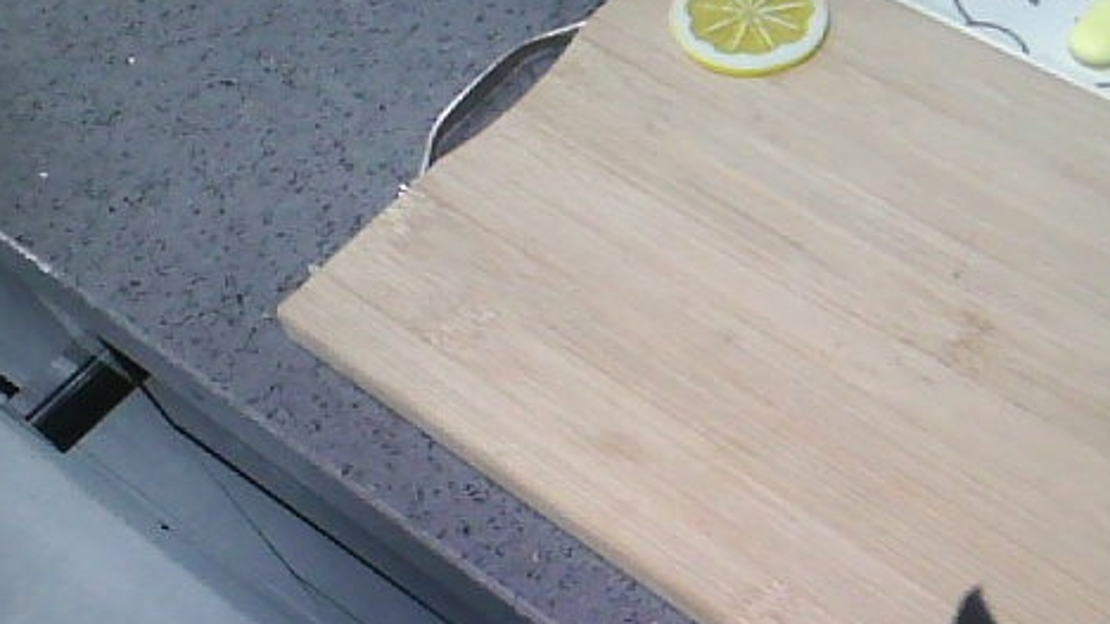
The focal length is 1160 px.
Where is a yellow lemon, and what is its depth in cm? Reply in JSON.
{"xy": [748, 17], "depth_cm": 43.4}
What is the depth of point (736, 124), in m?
0.413
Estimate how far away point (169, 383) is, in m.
0.407
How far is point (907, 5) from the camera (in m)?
0.440
